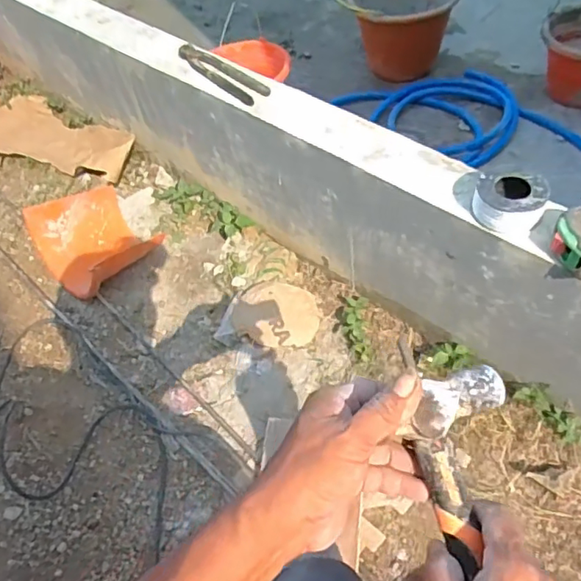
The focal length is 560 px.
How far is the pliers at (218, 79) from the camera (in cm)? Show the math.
Opposite edges: (182, 45), (265, 96)
True size across the view ~ 16.8 cm
Apparent size = sqrt((265 - 182)**2 + (96 - 45)**2) = 97 px
Depth = focal length * true size / apparent size = 560 * 16.8 / 97 = 97.0 cm
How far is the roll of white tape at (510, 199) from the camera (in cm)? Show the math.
Opposite edges: (472, 198), (549, 198)
True size across the view ~ 9.8 cm
Apparent size = 549 - 472 = 77 px
Depth = focal length * true size / apparent size = 560 * 9.8 / 77 = 71.3 cm
